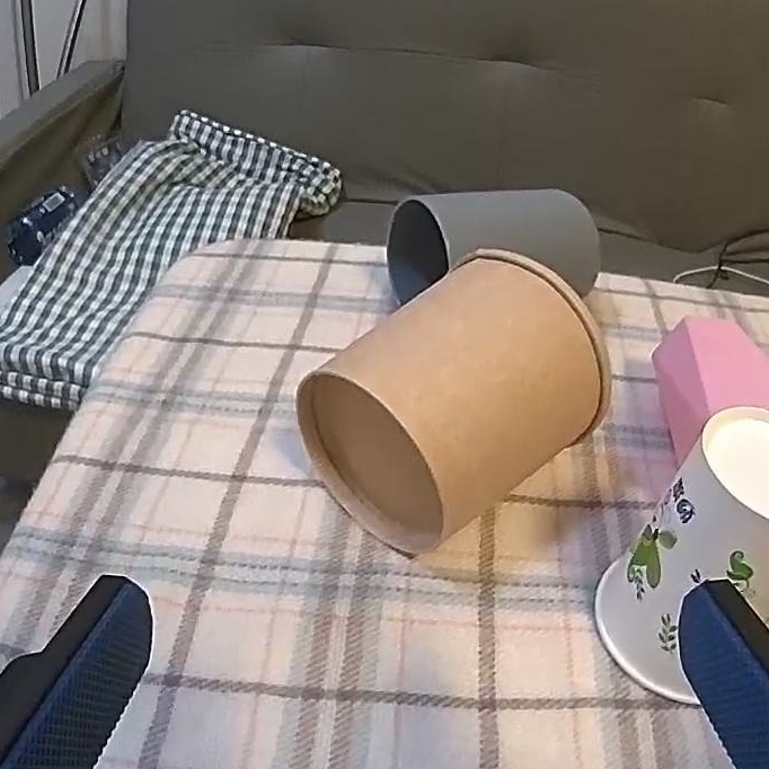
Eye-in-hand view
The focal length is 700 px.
How far should the jaws open to grab the brown paper cup at pixel (423, 422)?
(1) 38 mm
(2) 72 mm
-> 2
Measure the brown paper cup at pixel (423, 422) for me, longest side.
(1) 265 mm
(2) 116 mm
(3) 175 mm
(4) 402 mm
-> 2
When you look at this picture and think about how far things are from the camera, which would you say is nearer, the white cup at pixel (754, 509) or the grey cup at pixel (479, 229)?
(1) the white cup
(2) the grey cup
-> 1
The grey cup at pixel (479, 229) and the brown paper cup at pixel (423, 422): distance?
(1) 76 mm
(2) 154 mm
(3) 311 mm
-> 2
